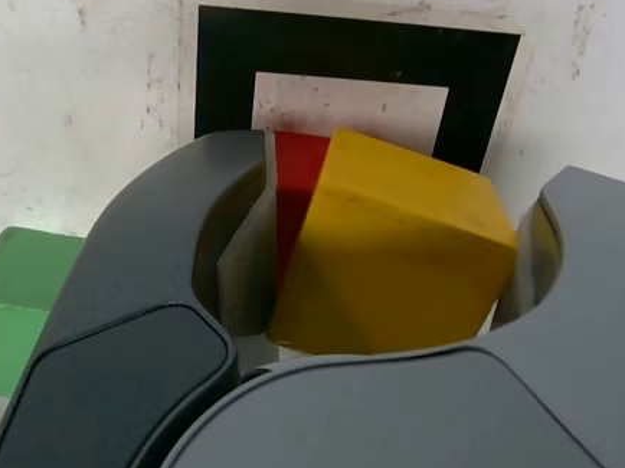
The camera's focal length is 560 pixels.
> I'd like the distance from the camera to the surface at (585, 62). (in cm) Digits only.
17.9
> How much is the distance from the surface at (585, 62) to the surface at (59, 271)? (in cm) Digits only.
18.1
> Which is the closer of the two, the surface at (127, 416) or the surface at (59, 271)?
surface at (127, 416)
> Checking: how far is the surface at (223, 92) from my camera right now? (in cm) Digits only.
17.0
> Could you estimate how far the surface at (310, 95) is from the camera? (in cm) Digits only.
17.4
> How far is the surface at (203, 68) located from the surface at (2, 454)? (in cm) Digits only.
13.0
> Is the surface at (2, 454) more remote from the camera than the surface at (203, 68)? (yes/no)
no
